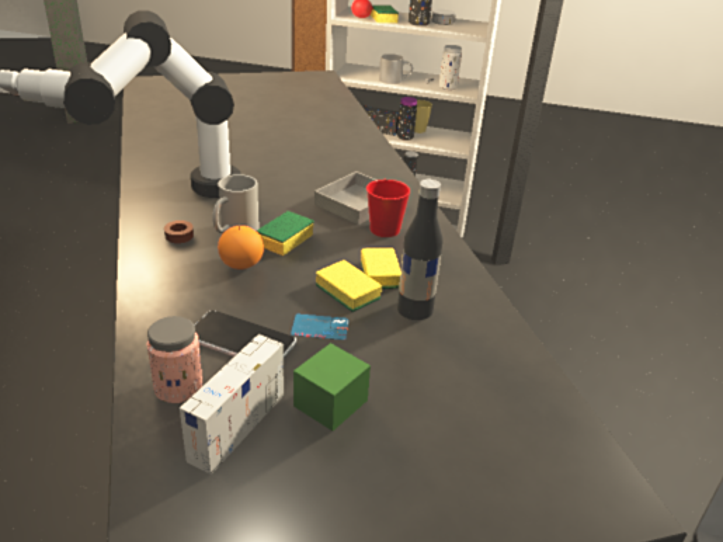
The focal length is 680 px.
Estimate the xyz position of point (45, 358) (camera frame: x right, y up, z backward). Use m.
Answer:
(-0.980, -0.272, -2.101)

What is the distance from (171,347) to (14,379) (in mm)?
1419

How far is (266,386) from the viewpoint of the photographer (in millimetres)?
884

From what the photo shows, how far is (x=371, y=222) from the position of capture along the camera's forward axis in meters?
1.313

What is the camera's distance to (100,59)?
1.164 metres

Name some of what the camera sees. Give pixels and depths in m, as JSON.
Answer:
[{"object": "sponge", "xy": [348, 285], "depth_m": 1.122}, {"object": "tray", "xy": [348, 194], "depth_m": 1.452}]

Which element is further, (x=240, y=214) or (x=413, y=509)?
(x=240, y=214)

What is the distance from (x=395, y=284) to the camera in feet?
3.826

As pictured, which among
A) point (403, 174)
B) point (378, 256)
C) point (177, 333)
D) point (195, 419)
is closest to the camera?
point (195, 419)

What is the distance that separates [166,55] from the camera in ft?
4.041

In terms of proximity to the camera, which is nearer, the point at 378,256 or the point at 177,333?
the point at 177,333

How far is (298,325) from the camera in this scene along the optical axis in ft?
3.522

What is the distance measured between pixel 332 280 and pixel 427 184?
246 millimetres

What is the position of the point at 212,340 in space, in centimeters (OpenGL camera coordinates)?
(-22.4, -10.5, -102.0)

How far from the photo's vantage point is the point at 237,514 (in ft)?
2.555

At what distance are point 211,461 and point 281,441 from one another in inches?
3.87

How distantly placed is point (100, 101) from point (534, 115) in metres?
1.627

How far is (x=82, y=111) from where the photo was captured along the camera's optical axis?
1.129m
